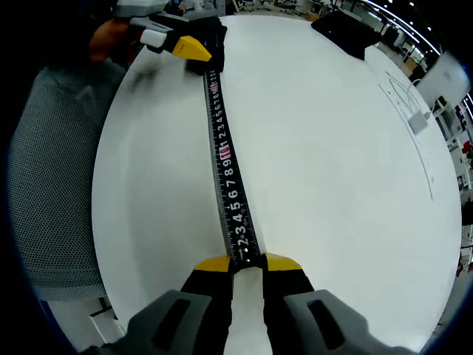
What would you say the width of the black tape measure located at (x=233, y=208) is? Around 2.3 centimeters
How far is the black tape measure located at (x=233, y=208) from where the picture was taken? Around 12.6 centimeters
